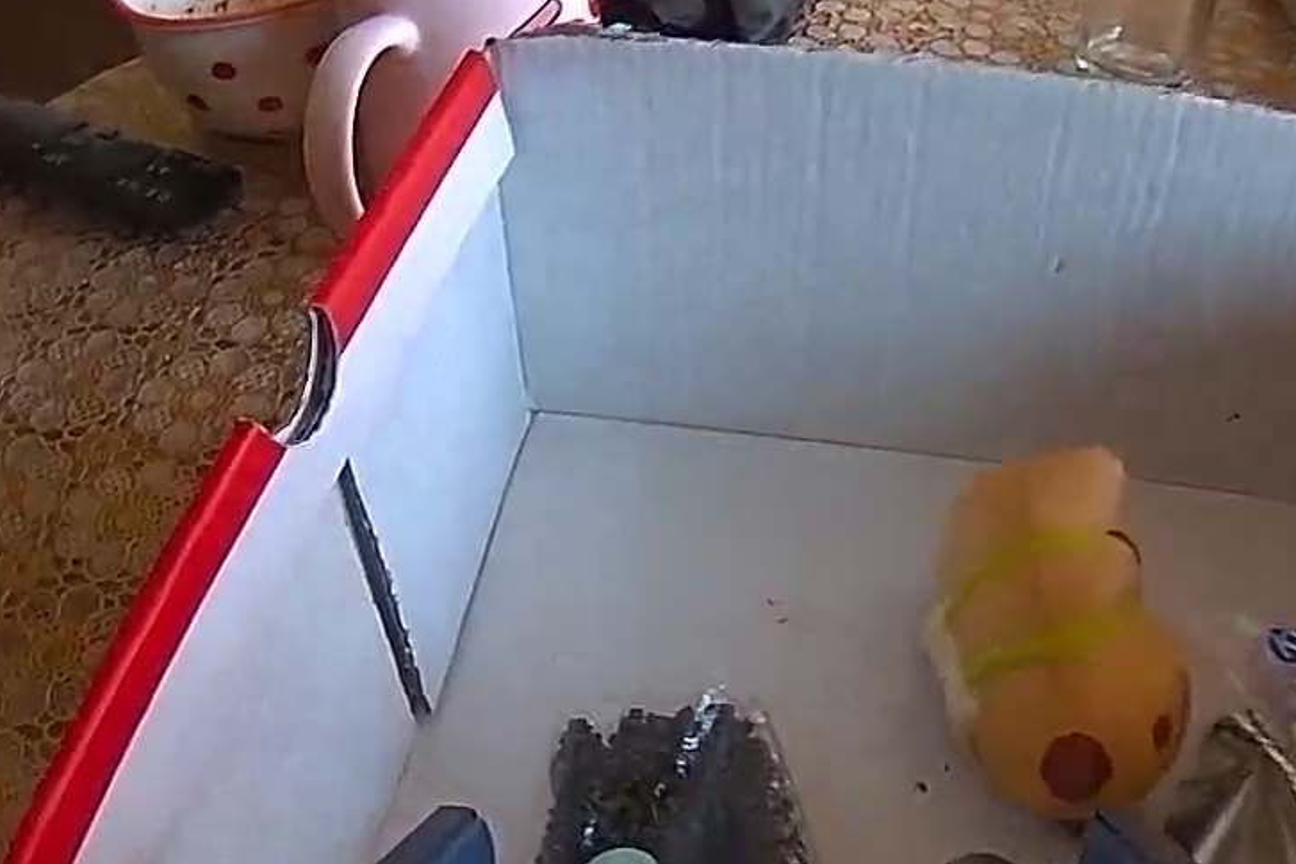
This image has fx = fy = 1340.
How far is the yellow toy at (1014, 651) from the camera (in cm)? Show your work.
True span: about 4.3 cm
Edges: (940, 675), (1147, 609)
Span in the image = sqrt((1147 - 940)^2 + (675 - 609)^2) = 217 px
Distance = focal length * true span / span in the image = 1340 * 4.3 / 217 = 26.6 cm
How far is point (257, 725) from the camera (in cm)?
20.0
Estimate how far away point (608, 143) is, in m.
0.285
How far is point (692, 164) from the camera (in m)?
0.287
